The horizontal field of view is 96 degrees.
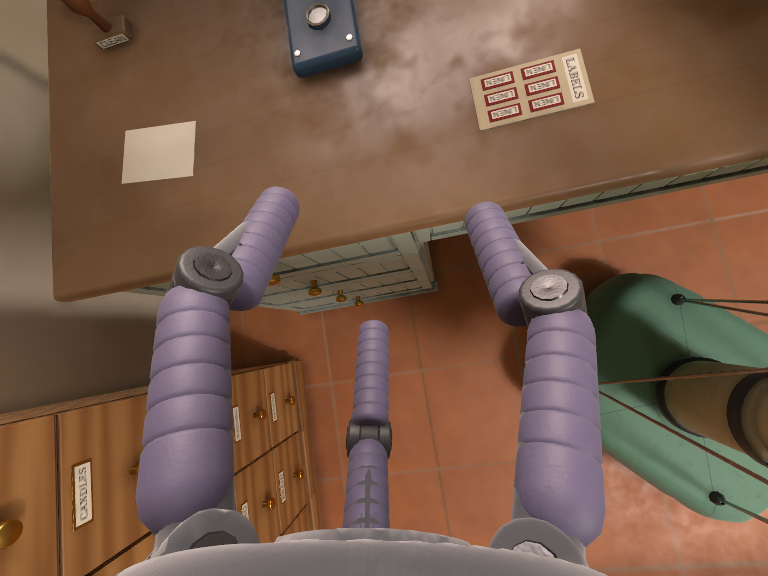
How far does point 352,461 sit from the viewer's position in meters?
0.118

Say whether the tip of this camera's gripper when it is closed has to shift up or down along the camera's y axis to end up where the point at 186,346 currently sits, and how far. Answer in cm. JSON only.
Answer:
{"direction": "down", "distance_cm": 1.7}

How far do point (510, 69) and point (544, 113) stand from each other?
0.197 ft

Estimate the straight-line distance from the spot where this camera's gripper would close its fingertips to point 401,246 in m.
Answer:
0.377

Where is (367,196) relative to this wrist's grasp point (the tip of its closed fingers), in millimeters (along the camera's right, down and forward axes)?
(-16, -92, 240)

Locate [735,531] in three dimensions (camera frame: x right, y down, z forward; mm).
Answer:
(922, 639, 908)

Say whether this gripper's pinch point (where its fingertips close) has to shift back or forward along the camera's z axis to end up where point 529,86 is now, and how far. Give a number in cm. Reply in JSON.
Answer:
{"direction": "forward", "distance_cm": 21.8}

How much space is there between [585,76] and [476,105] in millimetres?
106

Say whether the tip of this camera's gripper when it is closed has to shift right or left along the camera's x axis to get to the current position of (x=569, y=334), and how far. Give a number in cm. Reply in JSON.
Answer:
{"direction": "right", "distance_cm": 4.0}

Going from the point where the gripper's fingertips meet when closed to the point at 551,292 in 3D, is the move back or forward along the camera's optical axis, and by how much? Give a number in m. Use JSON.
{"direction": "back", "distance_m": 0.052}

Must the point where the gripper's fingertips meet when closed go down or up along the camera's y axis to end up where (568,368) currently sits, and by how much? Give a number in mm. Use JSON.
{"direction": "down", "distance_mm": 22}

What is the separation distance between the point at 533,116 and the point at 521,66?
0.056 m

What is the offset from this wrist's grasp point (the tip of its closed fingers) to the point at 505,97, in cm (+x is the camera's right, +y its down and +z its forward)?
(12.5, -18.7, 22.1)

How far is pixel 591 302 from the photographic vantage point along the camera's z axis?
0.938 m

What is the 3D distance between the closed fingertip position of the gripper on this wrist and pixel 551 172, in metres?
0.286

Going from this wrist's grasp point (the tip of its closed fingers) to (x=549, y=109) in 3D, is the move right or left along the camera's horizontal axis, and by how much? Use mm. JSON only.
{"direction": "right", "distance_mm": 166}

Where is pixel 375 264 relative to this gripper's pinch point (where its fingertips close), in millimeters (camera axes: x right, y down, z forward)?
(-13, -36, 484)

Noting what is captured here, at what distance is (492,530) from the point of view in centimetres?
101.3

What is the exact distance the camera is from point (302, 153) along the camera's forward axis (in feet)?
1.279

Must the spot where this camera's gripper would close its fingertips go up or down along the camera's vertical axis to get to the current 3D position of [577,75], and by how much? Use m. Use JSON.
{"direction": "up", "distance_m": 0.204}
